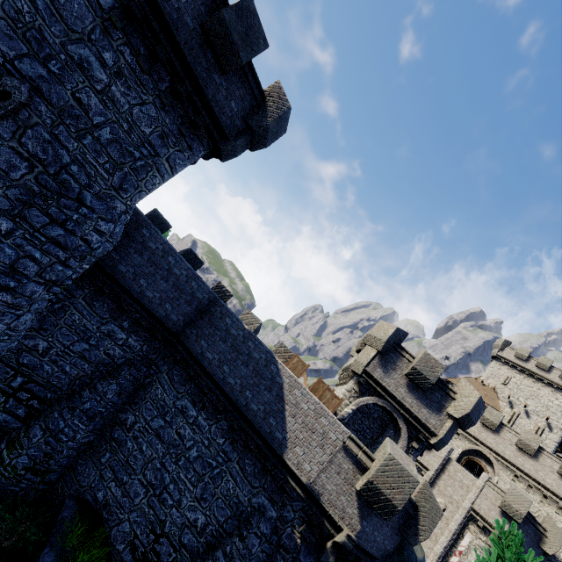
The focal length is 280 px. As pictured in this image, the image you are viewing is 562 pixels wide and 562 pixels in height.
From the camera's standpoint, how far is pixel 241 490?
11.2 meters

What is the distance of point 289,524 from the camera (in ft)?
35.1

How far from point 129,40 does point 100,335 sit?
419 inches

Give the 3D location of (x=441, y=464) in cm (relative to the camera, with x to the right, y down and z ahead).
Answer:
(1380, 1585, 2420)

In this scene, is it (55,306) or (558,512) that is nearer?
(55,306)

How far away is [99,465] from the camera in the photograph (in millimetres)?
11695

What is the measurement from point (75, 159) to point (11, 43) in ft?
8.72

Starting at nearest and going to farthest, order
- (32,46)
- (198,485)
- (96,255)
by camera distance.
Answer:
(32,46), (96,255), (198,485)

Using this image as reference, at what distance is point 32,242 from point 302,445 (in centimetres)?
1153

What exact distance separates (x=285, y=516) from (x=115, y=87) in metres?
15.7

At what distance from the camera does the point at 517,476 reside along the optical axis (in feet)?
81.8

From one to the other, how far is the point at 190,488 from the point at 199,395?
3.46 meters

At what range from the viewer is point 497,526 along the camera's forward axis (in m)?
6.71

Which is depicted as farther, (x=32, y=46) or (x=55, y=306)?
(x=55, y=306)

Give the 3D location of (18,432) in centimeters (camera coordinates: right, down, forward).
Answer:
(-1028, 592, 1098)

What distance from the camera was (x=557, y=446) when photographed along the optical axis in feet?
112

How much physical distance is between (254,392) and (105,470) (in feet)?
22.4

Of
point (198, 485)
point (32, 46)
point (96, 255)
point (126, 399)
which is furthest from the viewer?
point (126, 399)

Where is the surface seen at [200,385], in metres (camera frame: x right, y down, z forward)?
(-3.64, 4.72, 12.74)

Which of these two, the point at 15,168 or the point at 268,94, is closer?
the point at 15,168

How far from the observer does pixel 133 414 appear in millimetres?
12383

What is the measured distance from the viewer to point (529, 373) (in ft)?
130

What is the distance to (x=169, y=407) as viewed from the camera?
1243 centimetres
